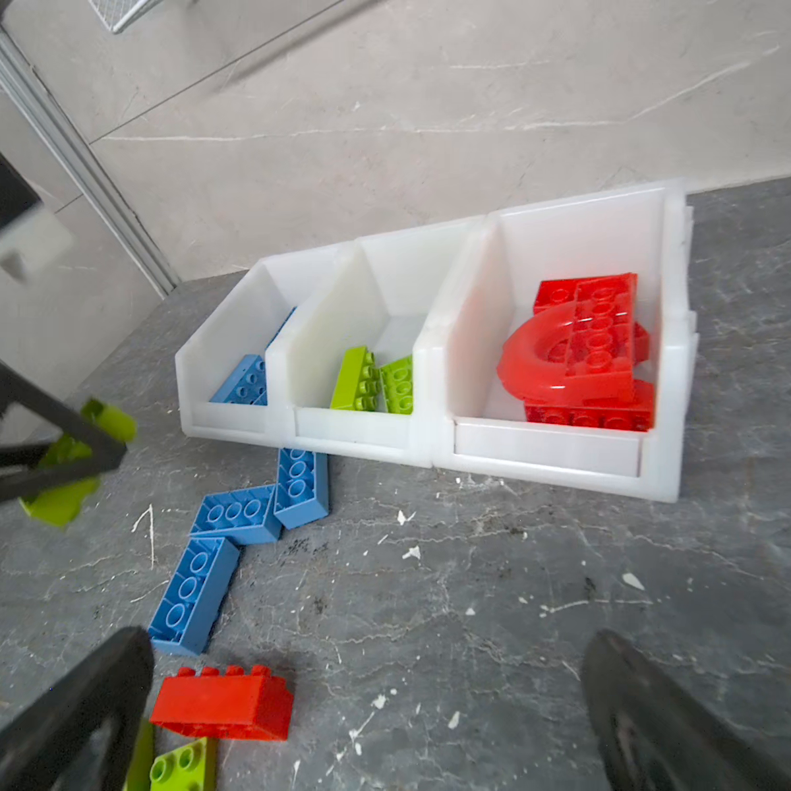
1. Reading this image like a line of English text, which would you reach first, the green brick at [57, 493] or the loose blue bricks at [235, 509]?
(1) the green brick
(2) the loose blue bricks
(1) the green brick
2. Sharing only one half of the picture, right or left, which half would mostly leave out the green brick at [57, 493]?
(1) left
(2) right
(2) right
